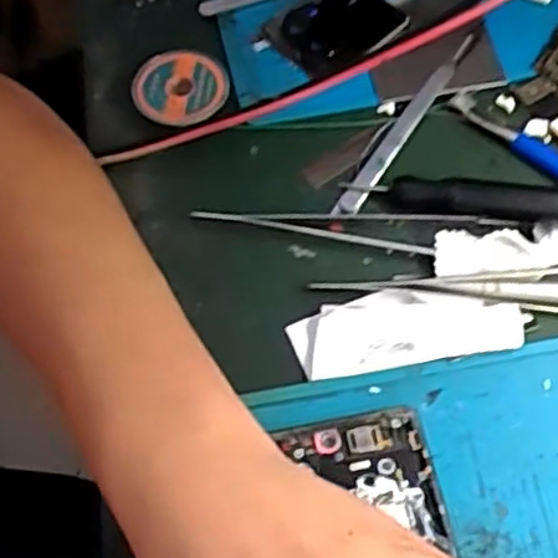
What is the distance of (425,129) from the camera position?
1.206 ft

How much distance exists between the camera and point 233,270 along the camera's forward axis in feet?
1.14

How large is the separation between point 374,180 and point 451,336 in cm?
8.3

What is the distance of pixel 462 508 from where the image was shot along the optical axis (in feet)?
0.98

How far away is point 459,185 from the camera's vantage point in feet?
1.13

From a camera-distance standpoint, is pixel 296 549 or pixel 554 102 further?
pixel 554 102

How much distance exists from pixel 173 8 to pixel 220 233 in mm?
136

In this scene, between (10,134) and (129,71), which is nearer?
(10,134)

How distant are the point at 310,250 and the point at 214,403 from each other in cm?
10.9

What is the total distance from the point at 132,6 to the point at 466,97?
0.18m

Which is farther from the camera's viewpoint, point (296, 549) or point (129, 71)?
point (129, 71)

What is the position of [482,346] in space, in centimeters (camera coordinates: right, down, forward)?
(8.6, 2.8, 32.3)

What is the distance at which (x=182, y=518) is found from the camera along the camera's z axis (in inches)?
9.20

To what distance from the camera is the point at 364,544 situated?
237 millimetres

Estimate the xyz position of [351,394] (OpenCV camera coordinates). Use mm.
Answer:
(30, 47, 317)

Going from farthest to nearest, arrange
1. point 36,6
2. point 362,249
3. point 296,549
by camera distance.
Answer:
point 36,6 → point 362,249 → point 296,549

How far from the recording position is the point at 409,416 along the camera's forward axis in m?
0.31

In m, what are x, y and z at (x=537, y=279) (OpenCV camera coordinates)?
(0.112, 0.000, 0.332)

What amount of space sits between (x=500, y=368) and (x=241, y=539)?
0.465ft

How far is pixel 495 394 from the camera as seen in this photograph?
12.37 inches

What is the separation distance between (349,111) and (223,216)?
0.283 ft

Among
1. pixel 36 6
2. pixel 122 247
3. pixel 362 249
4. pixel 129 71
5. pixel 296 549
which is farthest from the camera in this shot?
pixel 36 6

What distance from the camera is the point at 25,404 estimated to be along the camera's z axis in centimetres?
110.4
